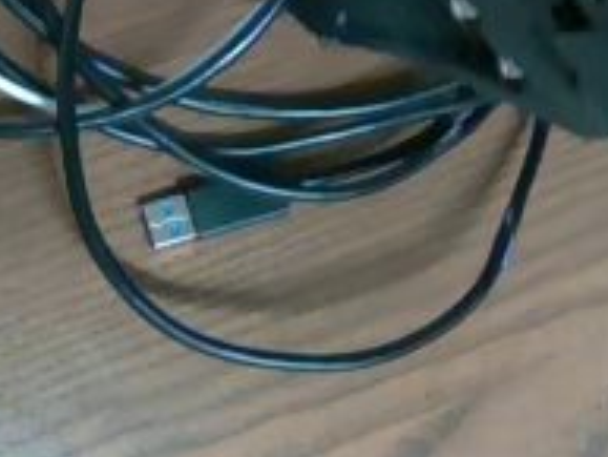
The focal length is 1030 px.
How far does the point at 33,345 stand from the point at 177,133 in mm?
69

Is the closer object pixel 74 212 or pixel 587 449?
pixel 74 212

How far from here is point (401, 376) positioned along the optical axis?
30.3cm

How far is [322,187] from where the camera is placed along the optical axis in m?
0.29

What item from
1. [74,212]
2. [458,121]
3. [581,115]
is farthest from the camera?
[458,121]

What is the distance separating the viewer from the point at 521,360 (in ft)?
1.05

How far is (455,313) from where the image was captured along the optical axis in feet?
1.01

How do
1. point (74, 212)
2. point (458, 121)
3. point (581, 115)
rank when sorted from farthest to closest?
point (458, 121) > point (74, 212) > point (581, 115)

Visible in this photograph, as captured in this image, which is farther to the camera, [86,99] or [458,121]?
[458,121]

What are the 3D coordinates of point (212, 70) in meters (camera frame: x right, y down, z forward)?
(-0.025, -0.041, 0.271)

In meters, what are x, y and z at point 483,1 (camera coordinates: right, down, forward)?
(0.032, -0.042, 0.203)

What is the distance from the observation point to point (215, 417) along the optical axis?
0.28 m

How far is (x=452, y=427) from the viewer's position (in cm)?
30.9

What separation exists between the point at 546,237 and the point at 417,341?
0.186ft

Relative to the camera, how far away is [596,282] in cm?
33.7

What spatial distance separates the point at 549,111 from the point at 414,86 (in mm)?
80

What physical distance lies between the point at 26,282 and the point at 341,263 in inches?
3.58

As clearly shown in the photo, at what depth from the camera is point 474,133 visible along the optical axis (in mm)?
323

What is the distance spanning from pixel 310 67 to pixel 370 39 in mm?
48

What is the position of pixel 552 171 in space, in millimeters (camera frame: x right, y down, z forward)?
(73, -17, 334)

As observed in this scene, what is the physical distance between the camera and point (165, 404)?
0.27 meters

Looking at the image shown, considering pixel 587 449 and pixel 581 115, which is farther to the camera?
pixel 587 449

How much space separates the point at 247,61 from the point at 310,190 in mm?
41
